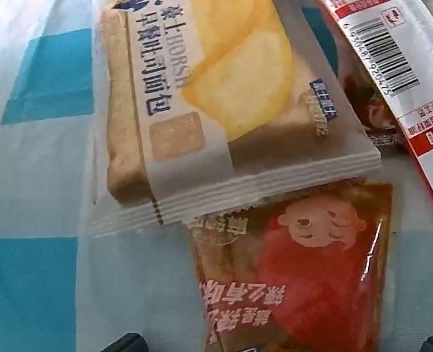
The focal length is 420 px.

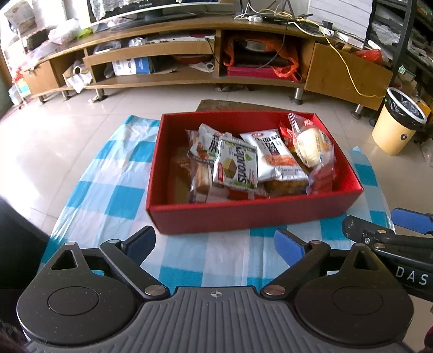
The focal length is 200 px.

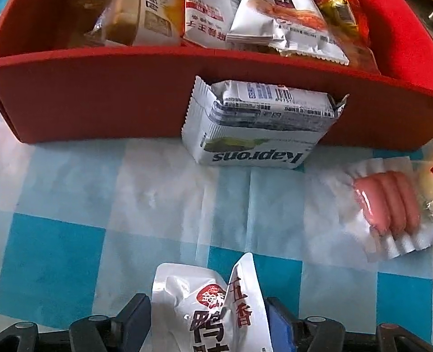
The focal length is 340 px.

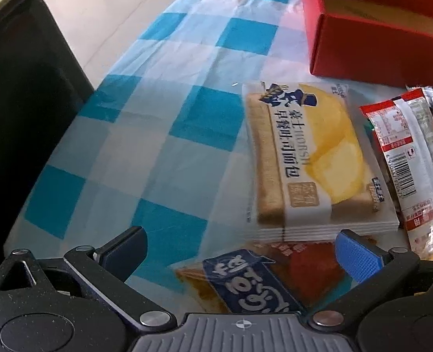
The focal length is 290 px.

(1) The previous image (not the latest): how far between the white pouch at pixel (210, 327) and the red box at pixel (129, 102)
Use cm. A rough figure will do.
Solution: approx. 11 centimeters
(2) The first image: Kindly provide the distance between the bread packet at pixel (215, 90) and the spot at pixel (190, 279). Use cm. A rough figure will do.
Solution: approx. 6 centimeters
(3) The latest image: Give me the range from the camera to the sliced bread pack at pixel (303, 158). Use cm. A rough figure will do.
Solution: approx. 18 centimeters
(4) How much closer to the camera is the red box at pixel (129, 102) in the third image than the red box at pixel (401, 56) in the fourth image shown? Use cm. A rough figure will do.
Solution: 4 centimeters
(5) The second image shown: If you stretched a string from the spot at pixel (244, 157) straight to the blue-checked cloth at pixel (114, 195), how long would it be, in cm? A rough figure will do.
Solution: approx. 21 centimeters
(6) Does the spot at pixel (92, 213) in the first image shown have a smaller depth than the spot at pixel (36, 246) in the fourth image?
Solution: yes
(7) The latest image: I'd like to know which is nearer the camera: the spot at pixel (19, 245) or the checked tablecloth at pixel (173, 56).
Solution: the spot at pixel (19, 245)
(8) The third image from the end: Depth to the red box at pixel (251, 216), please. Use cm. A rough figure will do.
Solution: approx. 24 centimeters
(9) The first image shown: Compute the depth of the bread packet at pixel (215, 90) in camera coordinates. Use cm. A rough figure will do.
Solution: approx. 13 centimeters
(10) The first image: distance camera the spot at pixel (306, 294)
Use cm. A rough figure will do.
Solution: approx. 12 centimeters
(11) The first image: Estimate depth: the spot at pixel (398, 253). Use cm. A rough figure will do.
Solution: approx. 13 centimeters
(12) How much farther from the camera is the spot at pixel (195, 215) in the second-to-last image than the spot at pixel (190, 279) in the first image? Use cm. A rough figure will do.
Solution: 4 centimeters
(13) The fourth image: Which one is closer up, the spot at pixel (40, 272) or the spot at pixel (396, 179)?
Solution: the spot at pixel (40, 272)
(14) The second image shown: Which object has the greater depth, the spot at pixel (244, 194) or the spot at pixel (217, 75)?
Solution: the spot at pixel (217, 75)
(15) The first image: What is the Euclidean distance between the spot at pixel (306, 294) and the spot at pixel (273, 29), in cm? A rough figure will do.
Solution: approx. 9 centimeters
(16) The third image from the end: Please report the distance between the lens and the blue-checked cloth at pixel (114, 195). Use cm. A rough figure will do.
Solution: approx. 30 centimeters
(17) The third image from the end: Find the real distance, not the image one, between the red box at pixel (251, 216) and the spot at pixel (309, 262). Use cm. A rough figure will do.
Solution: approx. 16 centimeters
